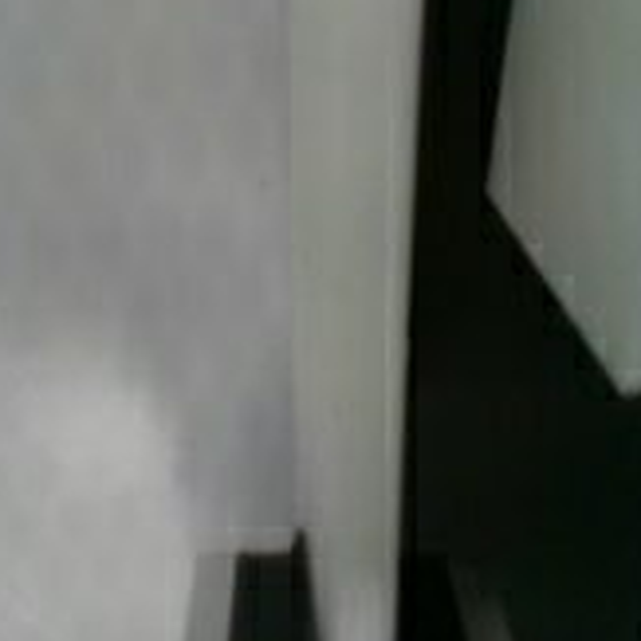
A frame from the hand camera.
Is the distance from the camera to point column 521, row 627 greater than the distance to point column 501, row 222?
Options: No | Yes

Yes

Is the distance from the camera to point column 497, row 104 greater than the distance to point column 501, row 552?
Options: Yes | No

No

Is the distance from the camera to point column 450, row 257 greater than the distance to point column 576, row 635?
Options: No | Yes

No

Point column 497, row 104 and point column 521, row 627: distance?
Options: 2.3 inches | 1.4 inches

2.3 inches

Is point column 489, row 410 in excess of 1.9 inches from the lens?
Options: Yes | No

Yes

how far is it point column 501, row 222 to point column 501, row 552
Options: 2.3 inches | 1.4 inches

1.4 inches

